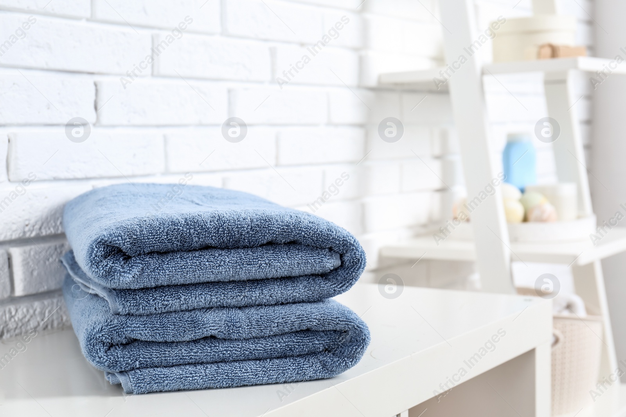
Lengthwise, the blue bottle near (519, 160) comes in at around 12.3 cm.
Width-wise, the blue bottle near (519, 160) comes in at 7.2 cm.
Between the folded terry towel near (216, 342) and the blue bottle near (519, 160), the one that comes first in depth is the folded terry towel.
